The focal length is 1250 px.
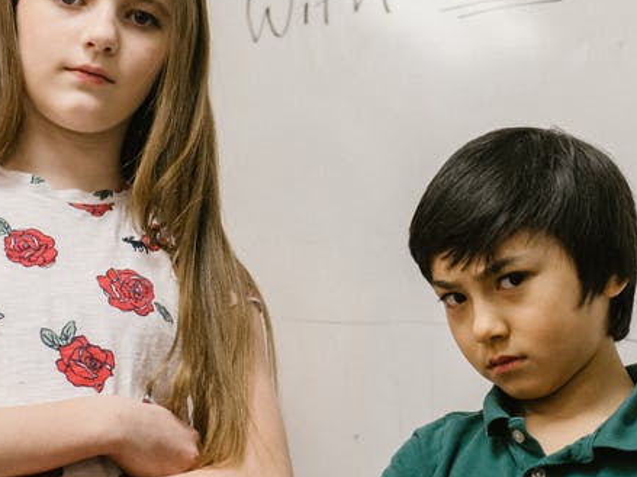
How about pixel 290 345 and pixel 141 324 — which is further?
pixel 290 345

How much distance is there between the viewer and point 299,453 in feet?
4.86

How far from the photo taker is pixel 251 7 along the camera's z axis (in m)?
1.62

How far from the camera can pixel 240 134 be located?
1.60 metres

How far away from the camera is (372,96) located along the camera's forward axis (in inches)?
59.0

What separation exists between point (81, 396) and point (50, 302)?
9cm

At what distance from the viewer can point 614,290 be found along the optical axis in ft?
3.34

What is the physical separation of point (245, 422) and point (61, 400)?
6.2 inches

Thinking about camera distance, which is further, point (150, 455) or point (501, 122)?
point (501, 122)

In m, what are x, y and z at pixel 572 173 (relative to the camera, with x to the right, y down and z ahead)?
(0.21, -0.05, 1.01)

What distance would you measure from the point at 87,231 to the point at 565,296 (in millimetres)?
431

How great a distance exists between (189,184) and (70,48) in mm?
163

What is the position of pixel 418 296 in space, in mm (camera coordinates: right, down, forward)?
(114, 66, 1413)

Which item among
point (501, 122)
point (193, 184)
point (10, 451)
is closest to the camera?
point (10, 451)

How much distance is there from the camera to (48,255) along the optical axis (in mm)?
1095

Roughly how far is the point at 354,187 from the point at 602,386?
0.54m

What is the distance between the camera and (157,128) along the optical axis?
3.83ft

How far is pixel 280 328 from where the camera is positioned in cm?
153

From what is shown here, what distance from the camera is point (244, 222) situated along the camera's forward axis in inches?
62.0

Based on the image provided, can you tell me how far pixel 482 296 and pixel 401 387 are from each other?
44 centimetres

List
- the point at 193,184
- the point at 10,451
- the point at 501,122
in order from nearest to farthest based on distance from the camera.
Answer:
the point at 10,451
the point at 193,184
the point at 501,122

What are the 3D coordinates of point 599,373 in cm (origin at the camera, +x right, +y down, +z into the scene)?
(23, 11, 103)

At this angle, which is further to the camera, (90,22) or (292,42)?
(292,42)
